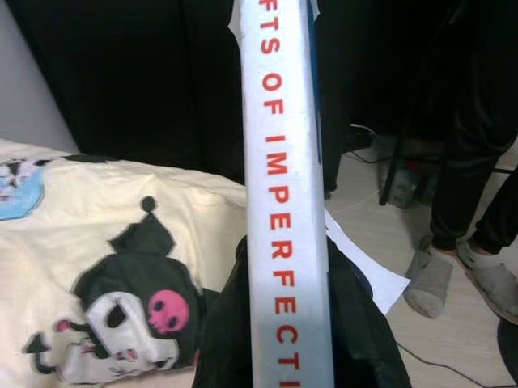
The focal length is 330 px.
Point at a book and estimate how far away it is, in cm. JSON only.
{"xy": [292, 349], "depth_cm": 6.1}
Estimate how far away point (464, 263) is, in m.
1.005
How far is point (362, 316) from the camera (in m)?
0.070
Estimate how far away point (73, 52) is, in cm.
91.1
